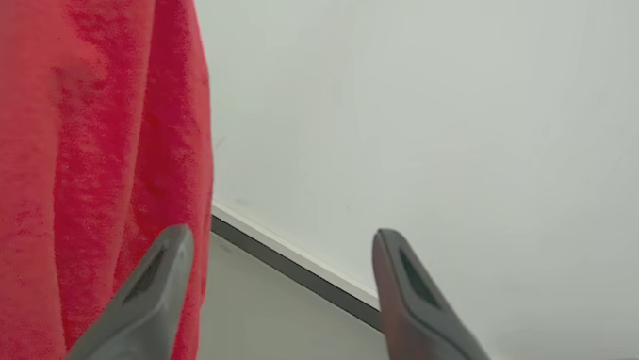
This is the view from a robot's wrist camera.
Depth of point (540, 267) from the viewer?
1: 68.2 centimetres 2: 127.4 centimetres 3: 237.8 centimetres 4: 36.6 centimetres
=> 1
What's the range from the camera to point (548, 122)?
1: 30.9 centimetres 2: 62.4 centimetres
=> 2
Depth of point (123, 7) from the viewer?
1: 15.0 centimetres 2: 22.3 centimetres
=> 1
Is the distance from the camera to point (227, 165) smaller than the distance from the camera to point (415, 102)?
1: Yes 2: No
=> 2
Find the real distance, not the image one, between point (467, 77) and point (227, 165).
1: 32.0 centimetres 2: 21.9 centimetres 3: 46.8 centimetres
=> 3
Need depth of point (467, 77) from the camera.
1: 300.9 centimetres 2: 644.7 centimetres 3: 65.6 centimetres 4: 140.5 centimetres
=> 3
